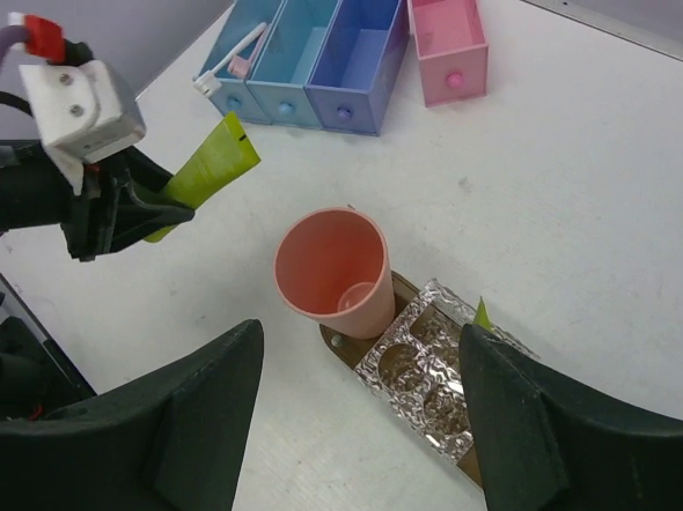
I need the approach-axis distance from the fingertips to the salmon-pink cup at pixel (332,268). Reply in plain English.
The salmon-pink cup at pixel (332,268) lies ahead of the gripper tips, along the gripper axis, by 7.6 inches.

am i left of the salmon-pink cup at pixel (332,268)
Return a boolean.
false

